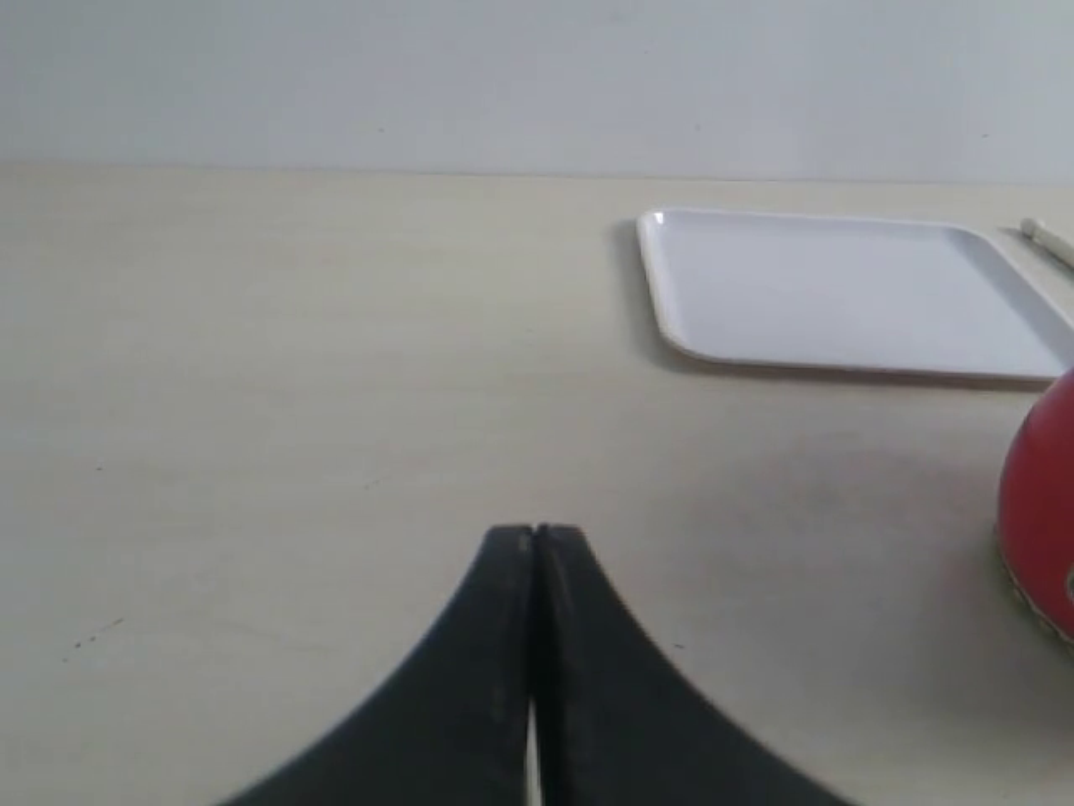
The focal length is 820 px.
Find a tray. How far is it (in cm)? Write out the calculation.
Pixel: (915, 298)
Opposite edges: (650, 282), (1053, 305)
Size in pixels = √((1053 - 650)² + (305 - 282)²) = 404 px
Real size ≈ 26.7 cm
Distance = focal length × real size / size in pixels = 820 × 26.7 / 404 = 54.2 cm
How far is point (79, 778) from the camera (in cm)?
26.3
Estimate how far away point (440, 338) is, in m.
0.474
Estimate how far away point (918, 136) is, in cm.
69.6
